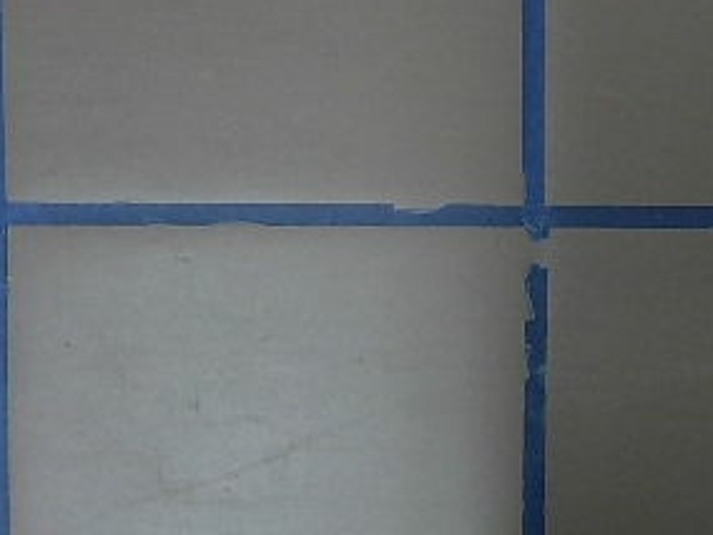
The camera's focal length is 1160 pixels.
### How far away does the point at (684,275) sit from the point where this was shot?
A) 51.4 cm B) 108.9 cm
A)

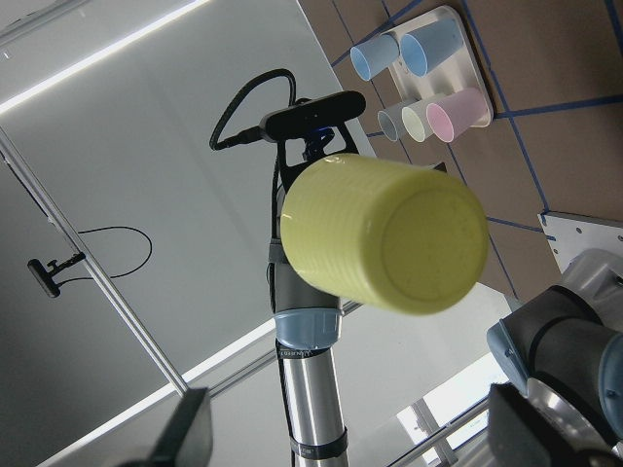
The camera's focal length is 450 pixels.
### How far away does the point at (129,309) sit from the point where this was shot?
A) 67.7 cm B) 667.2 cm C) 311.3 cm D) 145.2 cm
D)

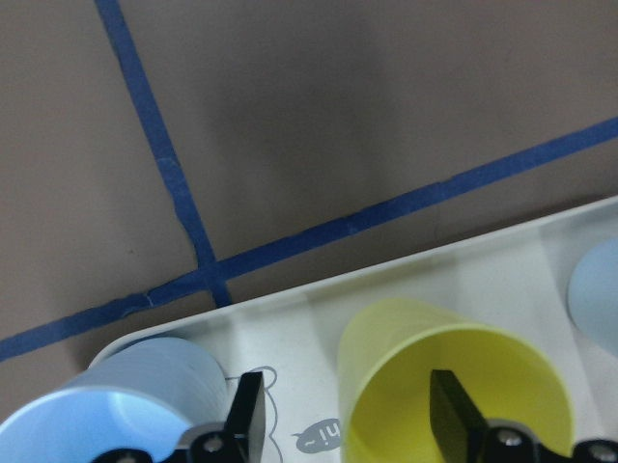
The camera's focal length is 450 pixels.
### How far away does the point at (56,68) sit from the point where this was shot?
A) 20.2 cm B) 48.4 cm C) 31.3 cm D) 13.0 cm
A)

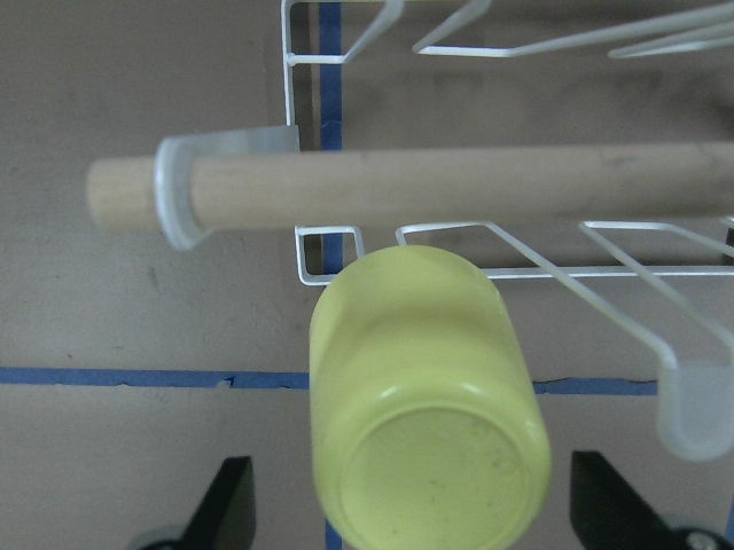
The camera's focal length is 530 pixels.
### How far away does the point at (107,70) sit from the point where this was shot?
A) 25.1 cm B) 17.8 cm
A)

